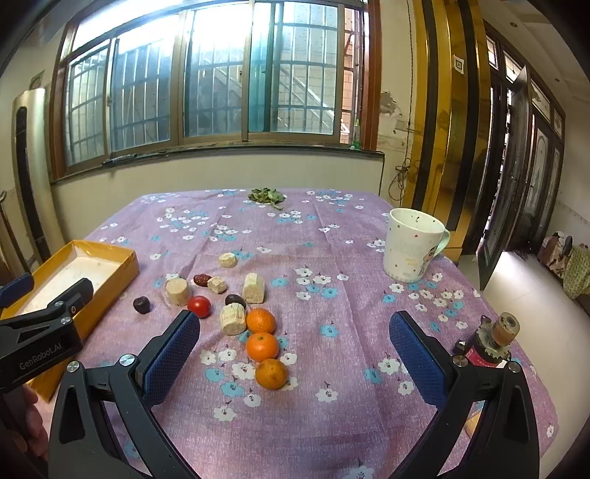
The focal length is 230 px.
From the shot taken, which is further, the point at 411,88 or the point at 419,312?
the point at 411,88

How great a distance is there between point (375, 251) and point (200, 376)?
378mm

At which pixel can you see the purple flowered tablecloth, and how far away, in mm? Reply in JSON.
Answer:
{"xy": [332, 265], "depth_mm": 390}

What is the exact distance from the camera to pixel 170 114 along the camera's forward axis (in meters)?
1.190

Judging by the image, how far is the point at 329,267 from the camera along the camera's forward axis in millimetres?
385

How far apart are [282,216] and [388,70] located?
1.327m

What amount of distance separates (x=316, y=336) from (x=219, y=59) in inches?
66.38

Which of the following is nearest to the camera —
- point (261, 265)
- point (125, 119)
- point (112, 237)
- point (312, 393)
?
point (312, 393)

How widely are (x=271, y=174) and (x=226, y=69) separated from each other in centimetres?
83.5

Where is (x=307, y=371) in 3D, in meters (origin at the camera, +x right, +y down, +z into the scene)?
(0.015, 0.134, 0.214)

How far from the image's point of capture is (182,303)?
282 millimetres

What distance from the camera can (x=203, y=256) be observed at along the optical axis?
0.391 metres

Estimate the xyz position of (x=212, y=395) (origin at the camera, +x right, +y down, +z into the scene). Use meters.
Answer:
(-0.080, 0.149, 0.179)

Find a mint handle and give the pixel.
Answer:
(443, 242)

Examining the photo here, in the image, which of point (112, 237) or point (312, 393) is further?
point (112, 237)

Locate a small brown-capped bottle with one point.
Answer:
(494, 341)

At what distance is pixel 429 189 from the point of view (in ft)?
4.039

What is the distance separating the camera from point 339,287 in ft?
1.110

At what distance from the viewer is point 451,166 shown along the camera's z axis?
1049 mm

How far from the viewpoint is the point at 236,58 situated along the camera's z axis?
1.093 metres
